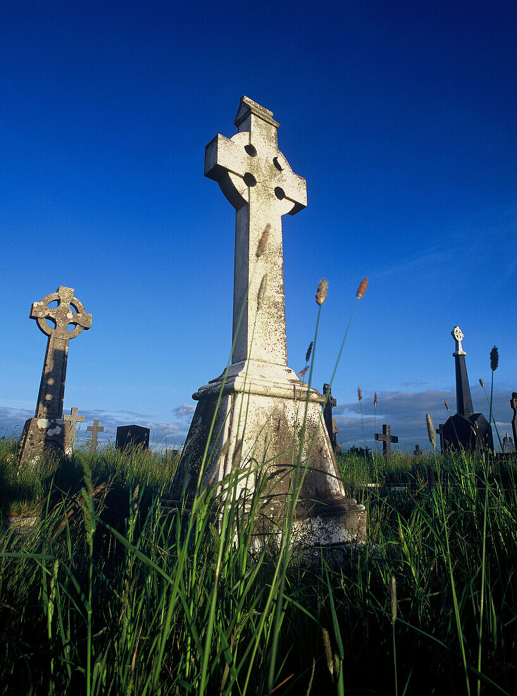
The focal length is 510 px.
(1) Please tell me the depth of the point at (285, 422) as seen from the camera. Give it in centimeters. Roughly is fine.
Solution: Maybe 273 cm.
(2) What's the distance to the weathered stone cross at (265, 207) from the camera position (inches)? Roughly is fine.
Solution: About 129 in.
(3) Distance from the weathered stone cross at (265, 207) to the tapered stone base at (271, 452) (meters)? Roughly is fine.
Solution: I get 1.58 m.
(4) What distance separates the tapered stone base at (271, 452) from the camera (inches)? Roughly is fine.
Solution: It's 102 in away.
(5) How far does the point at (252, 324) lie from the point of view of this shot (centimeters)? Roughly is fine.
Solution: Looks like 294 cm.
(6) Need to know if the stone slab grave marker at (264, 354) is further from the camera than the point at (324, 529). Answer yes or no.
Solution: Yes
